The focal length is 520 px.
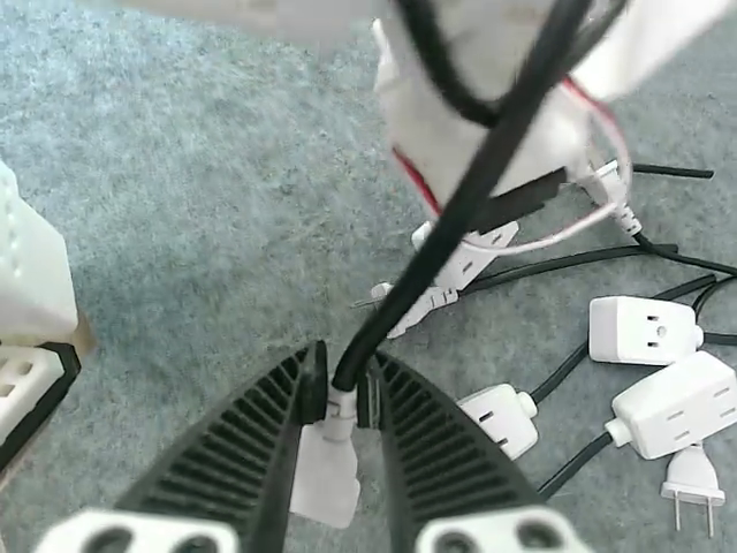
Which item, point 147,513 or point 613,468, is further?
point 613,468

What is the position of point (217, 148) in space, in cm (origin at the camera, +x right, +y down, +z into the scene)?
(-7.8, -6.2, 24.9)

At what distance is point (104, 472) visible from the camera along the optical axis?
0.669 ft

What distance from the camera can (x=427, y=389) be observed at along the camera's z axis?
0.111 meters

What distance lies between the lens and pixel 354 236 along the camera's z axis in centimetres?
24.9

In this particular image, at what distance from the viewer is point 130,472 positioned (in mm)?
206

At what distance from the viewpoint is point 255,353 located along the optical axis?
0.226m

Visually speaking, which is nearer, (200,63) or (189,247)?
(189,247)

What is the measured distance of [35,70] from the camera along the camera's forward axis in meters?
0.244

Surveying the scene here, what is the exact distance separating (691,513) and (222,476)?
242 millimetres

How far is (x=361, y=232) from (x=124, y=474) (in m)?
0.142

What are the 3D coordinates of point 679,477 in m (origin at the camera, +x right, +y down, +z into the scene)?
(0.135, 0.090, 0.234)

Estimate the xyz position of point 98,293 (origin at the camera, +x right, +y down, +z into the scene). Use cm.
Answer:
(-11.9, 0.7, 22.2)

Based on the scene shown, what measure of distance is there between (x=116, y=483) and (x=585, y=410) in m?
0.205

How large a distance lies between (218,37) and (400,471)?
25.0 cm

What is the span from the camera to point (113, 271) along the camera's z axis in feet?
0.738

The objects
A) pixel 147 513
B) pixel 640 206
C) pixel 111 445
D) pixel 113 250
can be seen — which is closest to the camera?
pixel 147 513

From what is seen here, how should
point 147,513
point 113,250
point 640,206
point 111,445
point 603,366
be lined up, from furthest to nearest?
1. point 640,206
2. point 603,366
3. point 113,250
4. point 111,445
5. point 147,513

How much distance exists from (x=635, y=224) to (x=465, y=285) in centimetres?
9.7

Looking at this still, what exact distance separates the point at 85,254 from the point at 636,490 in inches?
10.52

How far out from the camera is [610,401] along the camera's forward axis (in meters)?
0.248

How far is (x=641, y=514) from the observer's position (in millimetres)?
236

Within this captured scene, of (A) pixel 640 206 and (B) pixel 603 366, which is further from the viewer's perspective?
(A) pixel 640 206
